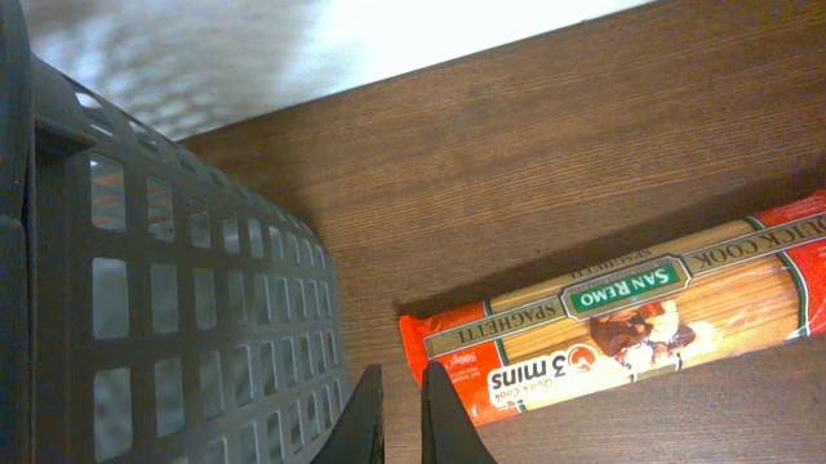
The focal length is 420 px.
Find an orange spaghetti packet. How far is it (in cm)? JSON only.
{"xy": [710, 297], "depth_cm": 25.9}
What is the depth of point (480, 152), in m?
0.349
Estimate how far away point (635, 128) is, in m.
0.320
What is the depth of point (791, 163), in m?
0.289
